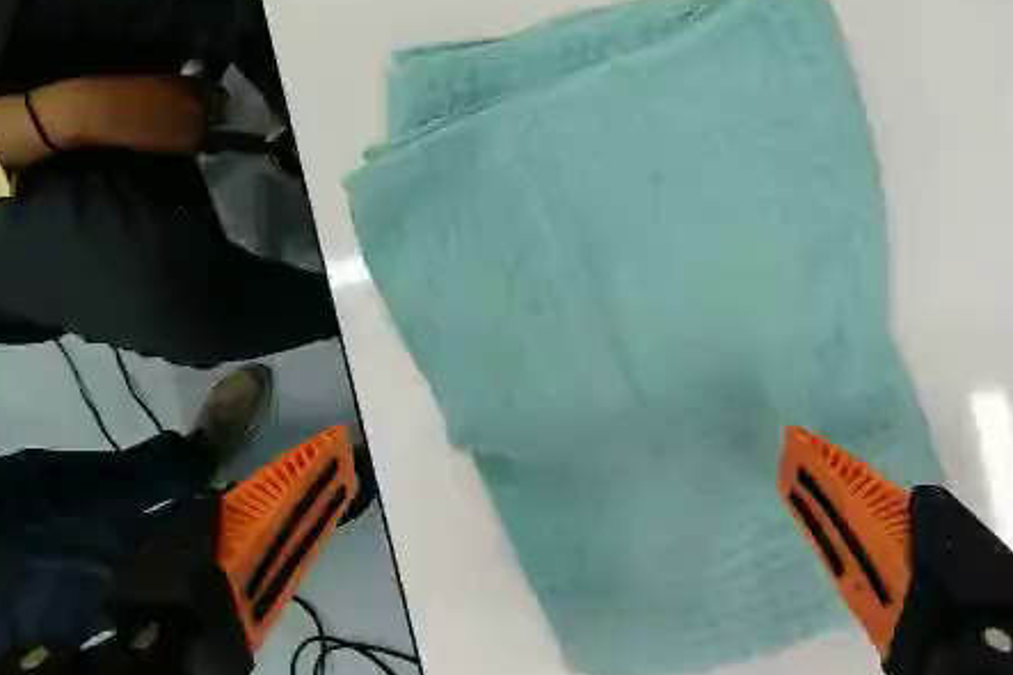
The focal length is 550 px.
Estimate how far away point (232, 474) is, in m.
1.139
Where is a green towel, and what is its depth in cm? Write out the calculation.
Position in the image: (641, 275)
Edges: (570, 15), (735, 662)
Apparent size = √((735 − 570)² + (662 − 15)²) = 668 px
Actual size ≈ 24.8 cm
Distance from the camera = focal length × actual size / apparent size = 550 × 24.8 / 668 = 20.4 cm
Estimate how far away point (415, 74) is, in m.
0.208
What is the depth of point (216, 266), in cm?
56.0
